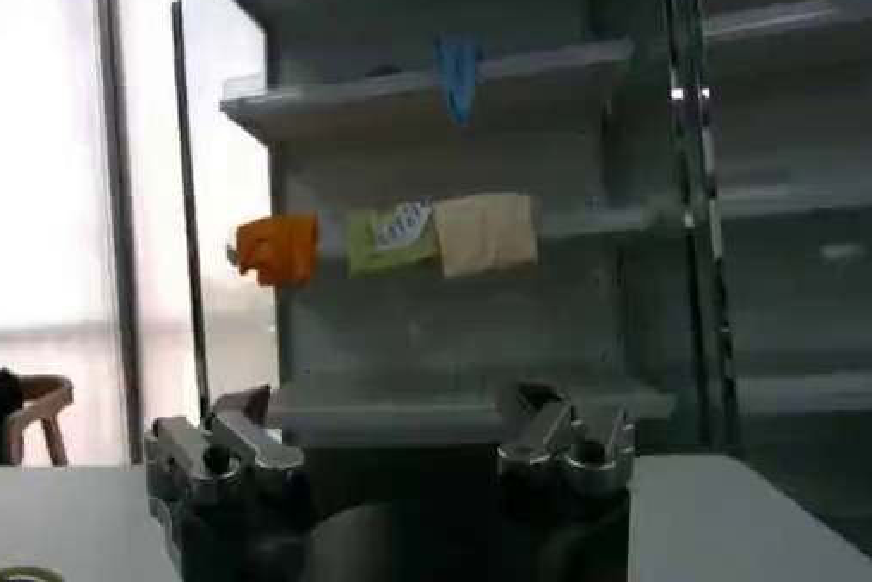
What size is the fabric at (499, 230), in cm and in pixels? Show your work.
Physical size ~ 18.7 cm
Endpoints: (440, 240), (533, 225)
Size in pixels = sqrt((533 - 440)**2 + (240 - 225)**2) = 94 px
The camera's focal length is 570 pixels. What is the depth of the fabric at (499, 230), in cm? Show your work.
Distance = focal length * physical size / size in pixels = 570 * 18.7 / 94 = 113.4 cm
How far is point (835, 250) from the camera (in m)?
1.281
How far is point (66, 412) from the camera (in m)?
2.112
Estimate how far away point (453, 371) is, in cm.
147.7
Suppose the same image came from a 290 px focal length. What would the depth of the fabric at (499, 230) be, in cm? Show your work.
Distance = focal length * physical size / size in pixels = 290 * 18.7 / 94 = 57.7 cm
